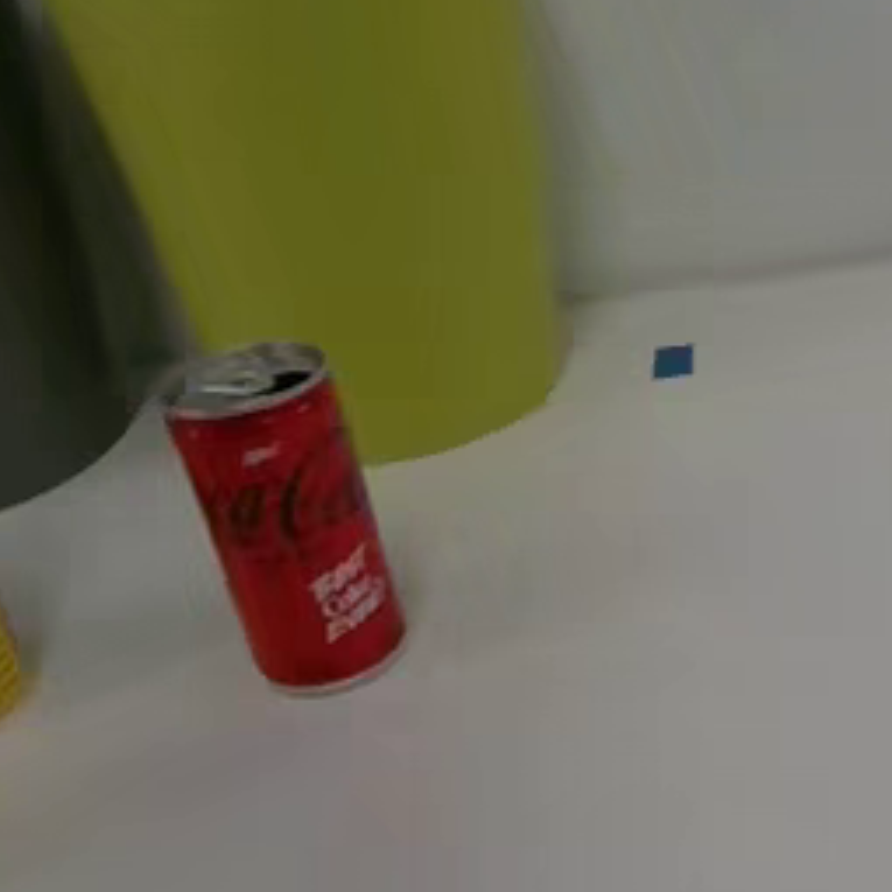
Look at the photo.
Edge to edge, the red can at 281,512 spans 5.0 cm.
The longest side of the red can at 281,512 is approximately 11.3 cm.
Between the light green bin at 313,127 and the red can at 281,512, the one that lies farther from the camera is the light green bin.
